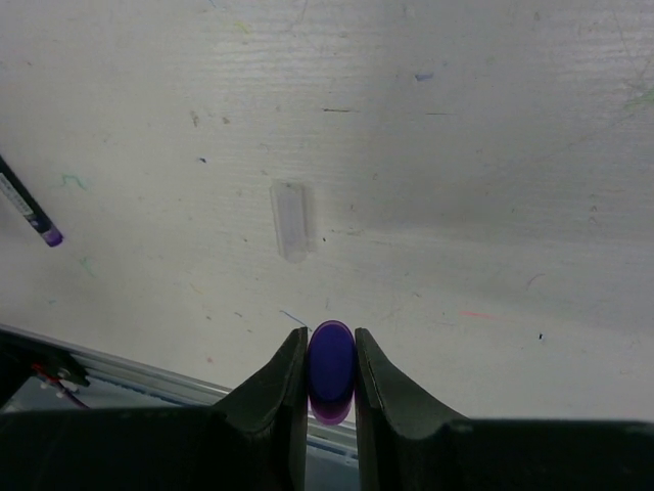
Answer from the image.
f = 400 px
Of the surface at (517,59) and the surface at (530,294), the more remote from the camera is the surface at (530,294).
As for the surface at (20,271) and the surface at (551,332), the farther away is the surface at (20,271).
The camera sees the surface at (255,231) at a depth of 20.4 cm.
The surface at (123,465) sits 3.9 cm from the camera.
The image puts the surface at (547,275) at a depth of 16.5 cm.
